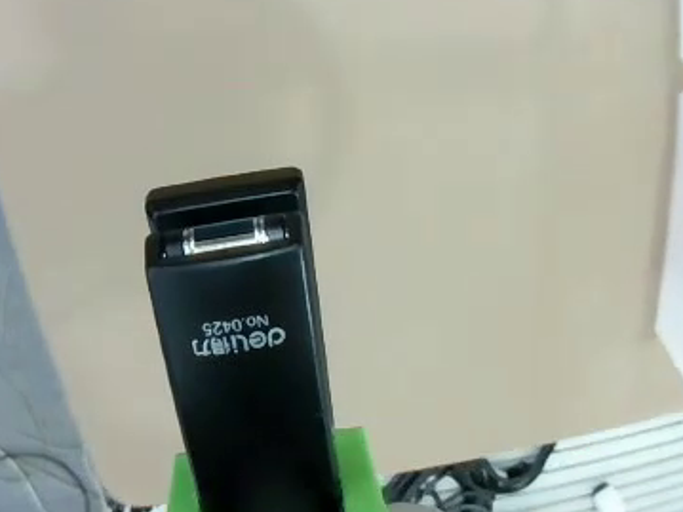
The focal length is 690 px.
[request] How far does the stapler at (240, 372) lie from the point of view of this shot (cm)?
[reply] 11.4cm
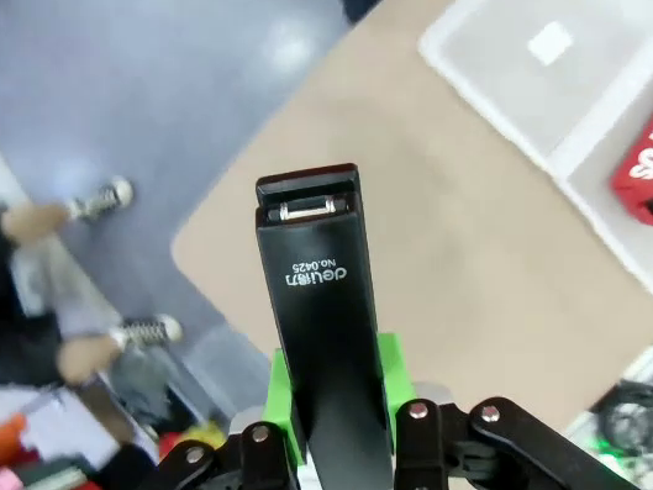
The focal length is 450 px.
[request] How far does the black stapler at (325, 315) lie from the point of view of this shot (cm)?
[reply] 11.6cm
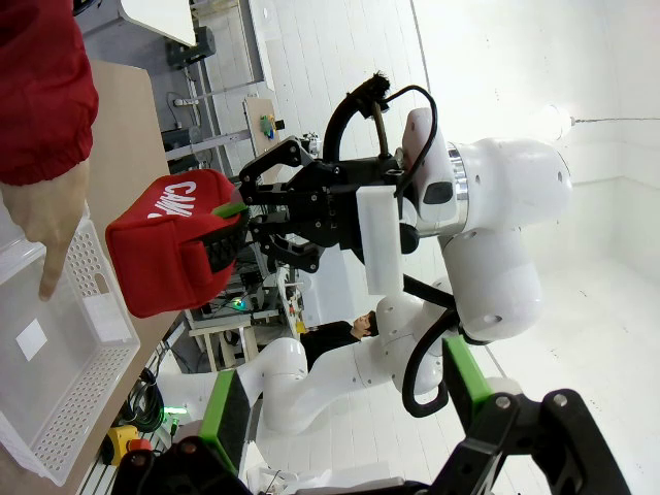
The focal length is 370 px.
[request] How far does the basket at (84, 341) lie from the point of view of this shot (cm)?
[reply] 47.1cm
